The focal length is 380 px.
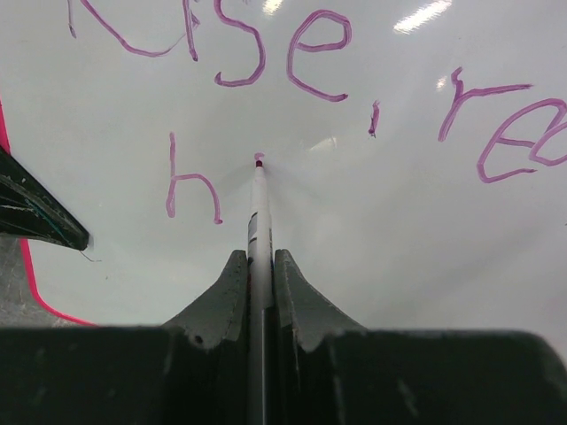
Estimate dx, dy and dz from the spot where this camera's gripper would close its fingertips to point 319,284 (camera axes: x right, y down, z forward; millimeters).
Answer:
(29, 25, 80)

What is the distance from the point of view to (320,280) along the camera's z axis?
22.7 centimetres

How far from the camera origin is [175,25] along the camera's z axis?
155 mm

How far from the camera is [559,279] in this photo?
201 mm

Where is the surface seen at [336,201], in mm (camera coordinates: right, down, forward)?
(26, -6, 193)

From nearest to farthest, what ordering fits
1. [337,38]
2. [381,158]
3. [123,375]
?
[123,375] < [337,38] < [381,158]

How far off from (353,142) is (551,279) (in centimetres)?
12.9

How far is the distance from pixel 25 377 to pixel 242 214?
0.581ft

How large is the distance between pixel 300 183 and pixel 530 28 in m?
0.107

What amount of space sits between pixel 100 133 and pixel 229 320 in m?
0.149

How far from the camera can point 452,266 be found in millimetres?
206

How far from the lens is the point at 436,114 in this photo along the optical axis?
0.161 metres

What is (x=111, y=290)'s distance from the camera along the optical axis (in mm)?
266

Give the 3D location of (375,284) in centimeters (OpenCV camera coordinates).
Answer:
(5.3, 4.2, 22.3)

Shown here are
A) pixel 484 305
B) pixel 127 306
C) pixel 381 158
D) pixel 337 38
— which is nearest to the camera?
pixel 337 38

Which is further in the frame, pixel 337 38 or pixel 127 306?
pixel 127 306

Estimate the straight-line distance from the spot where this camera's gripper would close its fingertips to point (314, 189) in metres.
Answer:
0.056

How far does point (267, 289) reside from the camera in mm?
122

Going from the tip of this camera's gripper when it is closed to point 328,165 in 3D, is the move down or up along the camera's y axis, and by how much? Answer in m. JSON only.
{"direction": "up", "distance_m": 0.040}

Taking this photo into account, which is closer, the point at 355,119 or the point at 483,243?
the point at 355,119

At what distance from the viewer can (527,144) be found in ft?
0.534

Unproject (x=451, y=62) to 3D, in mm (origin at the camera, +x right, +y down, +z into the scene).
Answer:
(64, -58, 149)

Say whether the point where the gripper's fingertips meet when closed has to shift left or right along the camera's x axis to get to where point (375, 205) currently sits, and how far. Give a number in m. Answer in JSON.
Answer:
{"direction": "right", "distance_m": 0.053}

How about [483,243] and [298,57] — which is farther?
[483,243]

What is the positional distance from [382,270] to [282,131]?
9.7 cm

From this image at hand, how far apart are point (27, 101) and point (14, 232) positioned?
3.42 inches

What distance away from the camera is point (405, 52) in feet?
0.490
